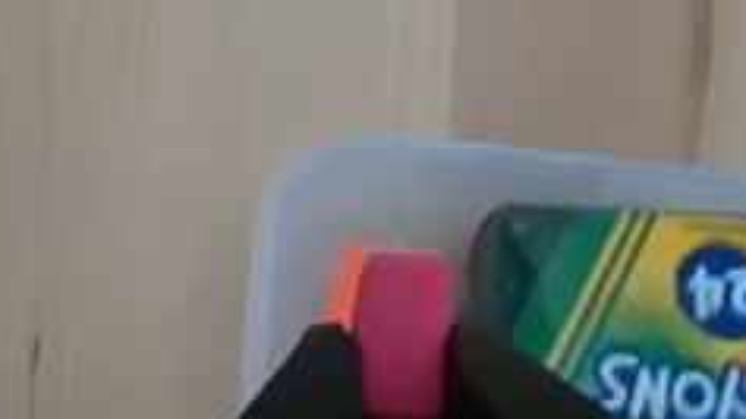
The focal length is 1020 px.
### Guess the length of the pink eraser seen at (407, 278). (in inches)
0.6 inches

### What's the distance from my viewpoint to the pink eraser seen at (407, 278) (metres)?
0.100 metres

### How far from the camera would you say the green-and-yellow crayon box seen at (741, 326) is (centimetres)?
15.9 centimetres

